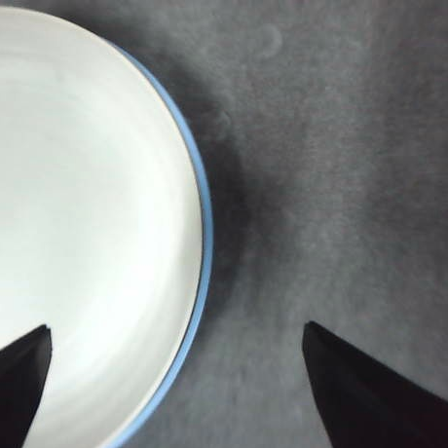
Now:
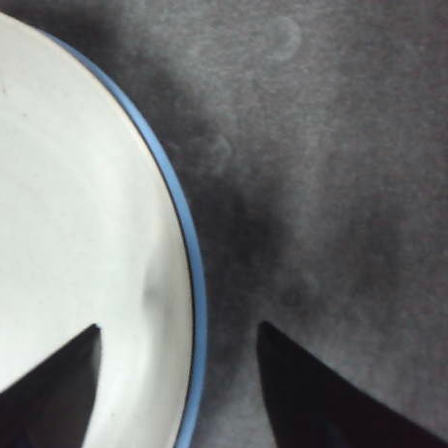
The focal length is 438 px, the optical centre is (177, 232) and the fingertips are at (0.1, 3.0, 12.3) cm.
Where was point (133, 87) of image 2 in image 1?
[157, 77]
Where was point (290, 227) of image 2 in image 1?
[274, 177]
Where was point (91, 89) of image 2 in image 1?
[135, 80]
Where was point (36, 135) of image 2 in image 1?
[85, 112]
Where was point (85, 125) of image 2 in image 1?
[127, 106]
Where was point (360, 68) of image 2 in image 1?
[325, 62]
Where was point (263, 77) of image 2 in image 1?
[254, 69]
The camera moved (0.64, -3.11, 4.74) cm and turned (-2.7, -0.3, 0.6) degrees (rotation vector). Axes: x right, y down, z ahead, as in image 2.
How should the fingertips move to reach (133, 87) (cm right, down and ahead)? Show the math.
Same point in image 1: (157, 77)
Lens distortion: small
Corrected for the turn = (157, 77) rotated by (2.7, 0.3, -0.6) degrees = (157, 54)
Shift in y = 54 - 87 = -33 px
Pixels from centre = 54 - 232 = -178 px
Depth = (focal length * move down - pixels from centre * move ahead) / shift = (438 * (-3.11) - (-178) * 4.74) / (-33) = (-1362.18 - (-843.72)) / (-33) = -518.46 / (-33) = 15.7 cm
Right of the camera = (x - centre x) * depth / focal length = (133 - 177) * 15.7 / 438 = -1.6 cm
Down from the camera = (y - centre y) * depth / focal length = (87 - 232) * 15.7 / 438 = -5.2 cm
From the fingertips = (right, down, depth) - fingertips = (-1.6, -5.2, 15.7) - (0.1, 3.0, 12.3) = (-1.7, -8.2, 3.4) cm
If I closed now, would that point be between the fingertips? no
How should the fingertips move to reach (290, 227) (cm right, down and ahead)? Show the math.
Same point in image 1: (274, 177)
Lens distortion: small
Corrected for the turn = (274, 177) rotated by (2.7, 0.3, -0.6) degrees = (276, 155)
Shift in y = 155 - 227 = -72 px
Pixels from centre = 155 - 232 = -77 px
Depth = (focal length * move down - pixels from centre * move ahead) / shift = (438 * (-3.11) - (-77) * 4.74) / (-72) = (-1362.18 - (-364.98)) / (-72) = -997.2 / (-72) = 13.9 cm
Right of the camera = (x - centre x) * depth / focal length = (290 - 177) * 13.9 / 438 = 3.6 cm
Down from the camera = (y - centre y) * depth / focal length = (227 - 232) * 13.9 / 438 = -0.2 cm
From the fingertips = (right, down, depth) - fingertips = (3.6, -0.2, 13.9) - (0.1, 3.0, 12.3) = (3.5, -3.2, 1.6) cm
If I closed now, would that point be between the fingertips? no
